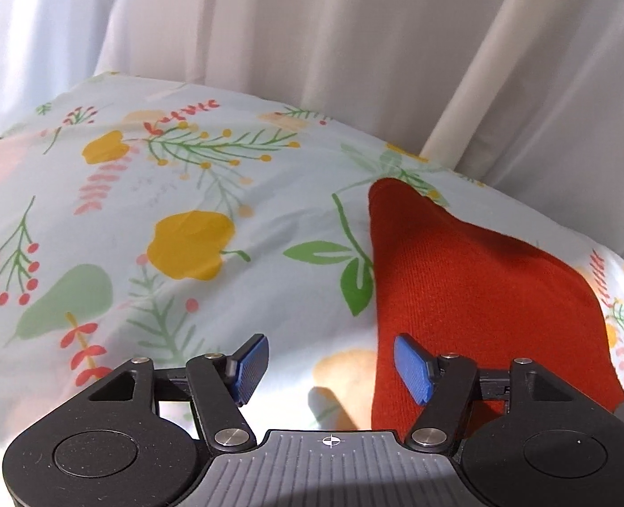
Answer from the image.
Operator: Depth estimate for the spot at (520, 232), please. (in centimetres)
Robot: 34.9
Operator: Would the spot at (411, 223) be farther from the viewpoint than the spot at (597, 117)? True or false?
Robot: False
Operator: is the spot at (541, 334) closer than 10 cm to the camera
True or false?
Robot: False
